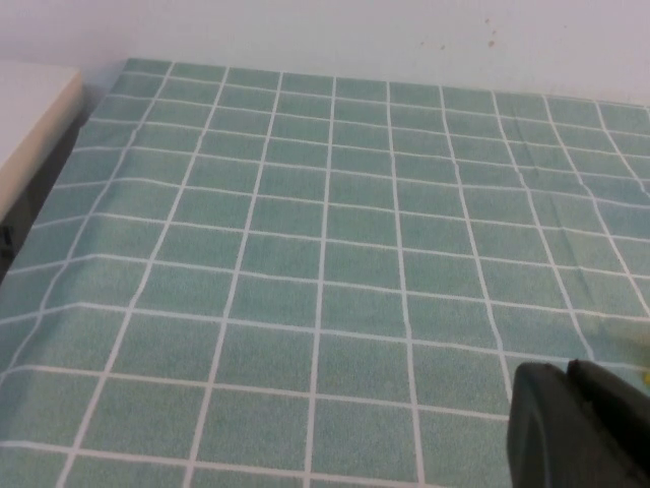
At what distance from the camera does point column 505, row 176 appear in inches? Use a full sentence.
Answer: The estimated depth of point column 505, row 176 from the camera is 19.0 inches.
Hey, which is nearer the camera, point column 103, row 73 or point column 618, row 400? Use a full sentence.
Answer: Weighing point column 103, row 73 against point column 618, row 400 for camera distance, the nearer is point column 618, row 400.
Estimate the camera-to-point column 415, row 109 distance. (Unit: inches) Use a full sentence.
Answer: Point column 415, row 109 lies at roughly 22.0 inches from the camera.
